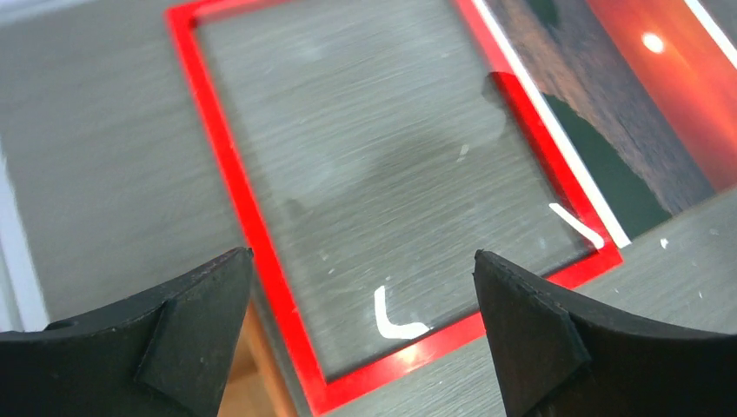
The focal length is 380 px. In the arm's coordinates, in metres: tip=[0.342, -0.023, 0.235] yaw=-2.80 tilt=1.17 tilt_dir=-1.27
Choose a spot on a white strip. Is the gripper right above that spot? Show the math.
White strip: at (556, 130)
Going straight down, the gripper lands at: (345, 296)
Error right in the image ≈ 0.234 m
Error up in the image ≈ 0.181 m
Image right, in the arm's axes = (cos(yaw), sin(yaw)) = (cos(-2.80), sin(-2.80)) = (-0.942, -0.335)
Image up, in the arm's axes = (-sin(yaw), cos(yaw)) = (0.335, -0.942)
Move = error right × image right + error up × image up = 0.234 × (-0.942, -0.335) + 0.181 × (0.335, -0.942) = (-0.160, -0.249) m
Goal = tip + move = (0.342, -0.023) + (-0.160, -0.249) = (0.182, -0.272) m
Length of the move = √((-0.160)² + (-0.249)²) = 0.296 m
Lined up (within 0.02 m)? 0.296 ≥ 0.02, so no
